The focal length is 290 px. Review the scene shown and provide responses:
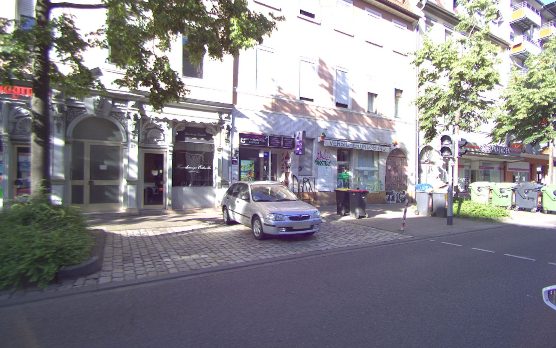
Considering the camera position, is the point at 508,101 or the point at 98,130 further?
the point at 508,101

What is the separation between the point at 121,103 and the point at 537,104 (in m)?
24.8

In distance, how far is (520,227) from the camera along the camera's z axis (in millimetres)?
9330

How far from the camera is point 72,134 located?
10.1 metres

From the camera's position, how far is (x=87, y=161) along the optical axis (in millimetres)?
10194

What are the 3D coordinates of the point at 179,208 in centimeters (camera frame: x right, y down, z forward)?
(-414, 128, 1173)

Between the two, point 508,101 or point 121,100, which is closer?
point 121,100

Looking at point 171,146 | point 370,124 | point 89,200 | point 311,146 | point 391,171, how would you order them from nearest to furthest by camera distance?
point 89,200
point 171,146
point 311,146
point 370,124
point 391,171

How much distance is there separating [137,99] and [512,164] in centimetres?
3147

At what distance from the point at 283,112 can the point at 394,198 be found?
32.0ft

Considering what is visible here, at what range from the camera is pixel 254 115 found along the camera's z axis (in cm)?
1324

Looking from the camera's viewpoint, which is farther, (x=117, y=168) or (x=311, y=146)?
(x=311, y=146)

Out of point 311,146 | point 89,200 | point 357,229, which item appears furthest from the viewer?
point 311,146

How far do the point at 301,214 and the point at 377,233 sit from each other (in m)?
2.66

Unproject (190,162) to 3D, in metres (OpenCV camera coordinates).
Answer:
(-3.89, -0.57, 12.45)

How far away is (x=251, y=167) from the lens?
525 inches

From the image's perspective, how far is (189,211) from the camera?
1158 cm

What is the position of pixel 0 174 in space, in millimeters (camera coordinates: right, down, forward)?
(-8831, -55, 8999)

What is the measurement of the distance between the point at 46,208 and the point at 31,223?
1.70 ft

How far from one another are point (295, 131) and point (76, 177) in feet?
30.0

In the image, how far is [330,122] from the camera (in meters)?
15.6

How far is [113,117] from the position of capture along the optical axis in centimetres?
1044

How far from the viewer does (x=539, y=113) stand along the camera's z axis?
1957 cm
